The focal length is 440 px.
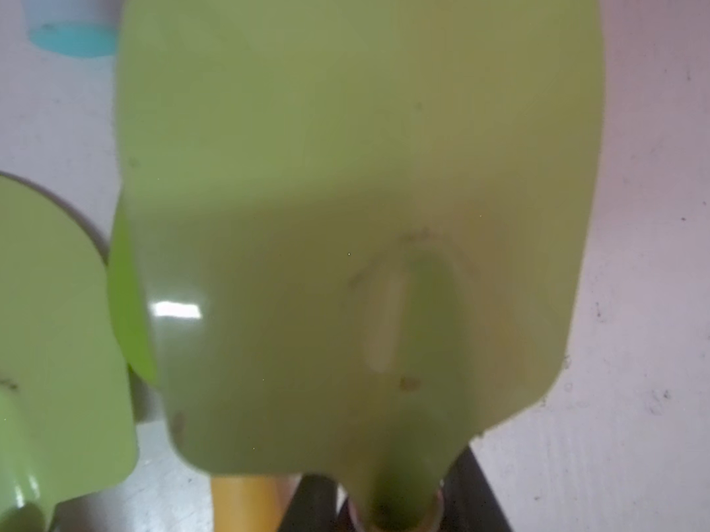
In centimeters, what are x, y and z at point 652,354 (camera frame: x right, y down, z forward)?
(11.0, 3.0, 15.9)

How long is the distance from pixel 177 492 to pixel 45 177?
4.17 inches

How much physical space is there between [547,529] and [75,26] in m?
0.21

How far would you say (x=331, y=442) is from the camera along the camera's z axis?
0.08m

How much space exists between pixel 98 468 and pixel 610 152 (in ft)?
0.63

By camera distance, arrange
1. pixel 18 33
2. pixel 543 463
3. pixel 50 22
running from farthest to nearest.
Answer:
pixel 543 463 → pixel 18 33 → pixel 50 22

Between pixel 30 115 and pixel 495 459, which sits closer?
pixel 30 115

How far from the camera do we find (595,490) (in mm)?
166

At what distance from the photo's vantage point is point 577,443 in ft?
0.54

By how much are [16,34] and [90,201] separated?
52mm

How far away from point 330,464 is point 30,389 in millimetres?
117

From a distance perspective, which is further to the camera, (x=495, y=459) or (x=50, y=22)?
(x=495, y=459)

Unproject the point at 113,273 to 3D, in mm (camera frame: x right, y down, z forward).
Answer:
(-69, 1, 135)

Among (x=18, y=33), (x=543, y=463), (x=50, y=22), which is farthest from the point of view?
(x=543, y=463)

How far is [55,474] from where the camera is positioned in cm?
14.9

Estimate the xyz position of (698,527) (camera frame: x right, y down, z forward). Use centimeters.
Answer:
(13.1, 9.2, 17.0)

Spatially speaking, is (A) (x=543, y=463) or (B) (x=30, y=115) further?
(A) (x=543, y=463)

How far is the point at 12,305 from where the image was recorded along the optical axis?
148 mm

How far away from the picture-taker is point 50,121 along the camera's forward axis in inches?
5.65

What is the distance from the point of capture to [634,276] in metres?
0.15

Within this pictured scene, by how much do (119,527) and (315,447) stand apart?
0.414 ft

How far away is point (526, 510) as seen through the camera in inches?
6.58

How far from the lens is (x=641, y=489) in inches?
6.57
